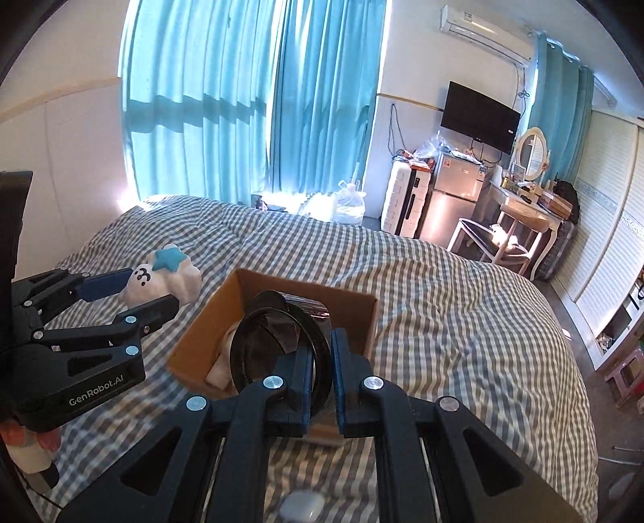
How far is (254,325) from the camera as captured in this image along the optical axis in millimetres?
132

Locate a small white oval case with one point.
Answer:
(302,505)

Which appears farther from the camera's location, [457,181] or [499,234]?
[457,181]

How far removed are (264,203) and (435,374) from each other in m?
2.11

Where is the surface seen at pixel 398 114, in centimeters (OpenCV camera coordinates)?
(65.3, -133.1, 174.2)

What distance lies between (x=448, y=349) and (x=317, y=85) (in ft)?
7.37

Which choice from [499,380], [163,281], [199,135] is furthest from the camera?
[199,135]

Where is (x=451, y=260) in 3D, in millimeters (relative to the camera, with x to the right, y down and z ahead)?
(336, -27, 584)

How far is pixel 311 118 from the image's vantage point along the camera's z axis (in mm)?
1953

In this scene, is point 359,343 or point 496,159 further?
point 496,159

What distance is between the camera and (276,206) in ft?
7.10

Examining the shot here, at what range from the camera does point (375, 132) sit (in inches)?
74.68

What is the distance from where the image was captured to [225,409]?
0.217 ft

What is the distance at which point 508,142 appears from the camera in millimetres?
1525

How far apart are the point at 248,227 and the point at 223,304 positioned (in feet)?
1.13

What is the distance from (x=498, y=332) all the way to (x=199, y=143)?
1.56 metres

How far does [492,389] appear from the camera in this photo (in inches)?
11.23

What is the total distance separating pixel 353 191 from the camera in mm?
1686
